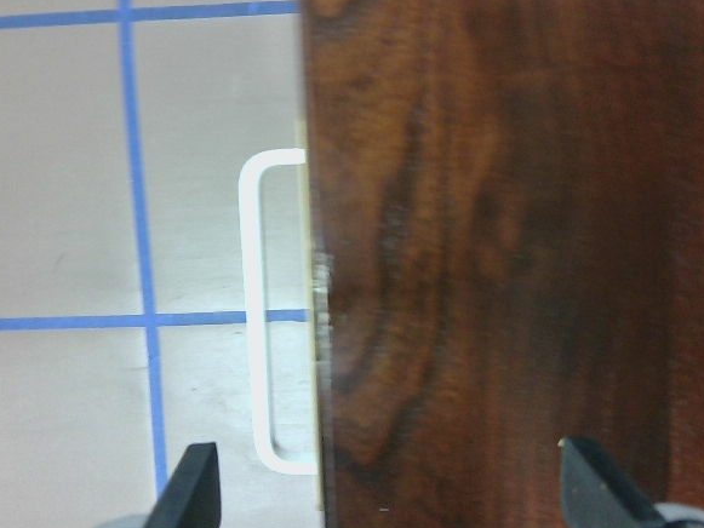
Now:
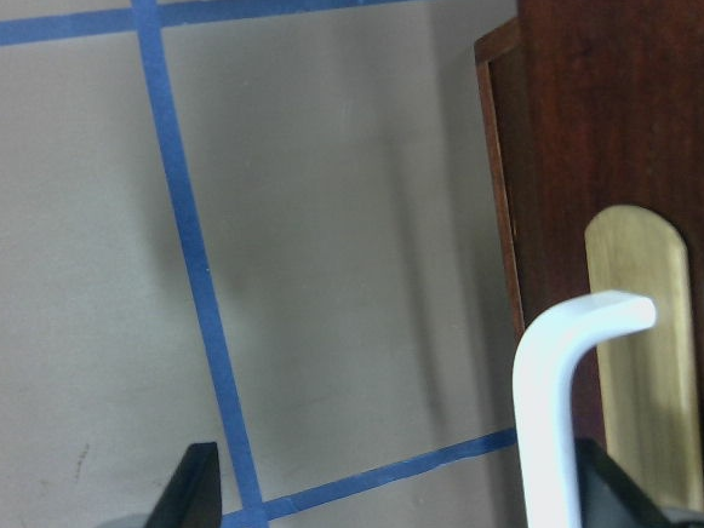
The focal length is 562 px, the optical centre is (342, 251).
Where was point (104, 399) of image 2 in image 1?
[75, 229]
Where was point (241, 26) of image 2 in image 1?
[177, 23]
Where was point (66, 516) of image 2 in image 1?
[46, 292]
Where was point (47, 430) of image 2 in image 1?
[44, 241]
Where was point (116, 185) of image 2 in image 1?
[97, 109]
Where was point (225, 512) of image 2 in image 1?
[132, 314]
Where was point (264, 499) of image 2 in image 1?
[157, 312]
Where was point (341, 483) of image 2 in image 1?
[204, 314]
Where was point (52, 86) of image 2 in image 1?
[71, 50]
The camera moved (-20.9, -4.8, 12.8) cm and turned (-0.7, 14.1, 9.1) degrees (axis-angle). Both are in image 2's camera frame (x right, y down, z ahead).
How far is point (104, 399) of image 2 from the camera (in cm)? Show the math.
In image 1: (75, 229)
Lens distortion: small
With the camera's turn undone = (75, 229) rotated by (0.7, -14.1, -9.1) degrees = (-122, 280)
Shift in x = -122 - 104 = -226 px
Pixels from centre = -122 - 342 = -464 px
Depth = (focal length * move right - pixels from centre * move ahead) / shift = (562 * (-20.9) - (-464) * 12.8) / (-226) = (-11745.8 - (-5939.2)) / (-226) = -5806.6 / (-226) = 25.7 cm
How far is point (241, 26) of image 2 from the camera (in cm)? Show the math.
In image 1: (177, 23)
Lens distortion: small
With the camera's turn undone = (177, 23) rotated by (0.7, -14.1, -9.1) degrees = (-31, 31)
Shift in x = -31 - 241 = -272 px
Pixels from centre = -31 - 342 = -373 px
Depth = (focal length * move right - pixels from centre * move ahead) / shift = (562 * (-20.9) - (-373) * 12.8) / (-272) = (-11745.8 - (-4774.4)) / (-272) = -6971.4 / (-272) = 25.6 cm
